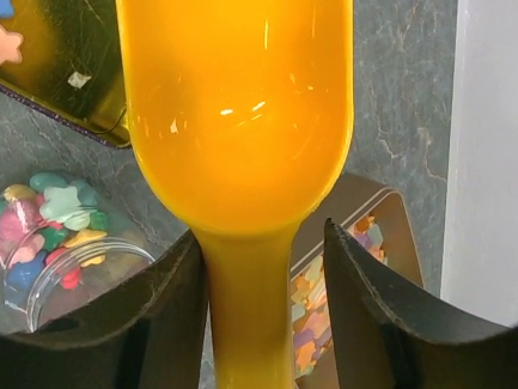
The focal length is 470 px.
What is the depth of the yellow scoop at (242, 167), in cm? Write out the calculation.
True span ≈ 5.3 cm
Opposite edges: (142, 169), (341, 167)
Apparent span = √((341 - 142)² + (169 - 167)²) = 199 px
Distance = focal length × true span / apparent span = 470 × 5.3 / 199 = 12.5 cm
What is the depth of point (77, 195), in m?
0.274
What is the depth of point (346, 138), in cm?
12.7
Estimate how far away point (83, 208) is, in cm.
27.9
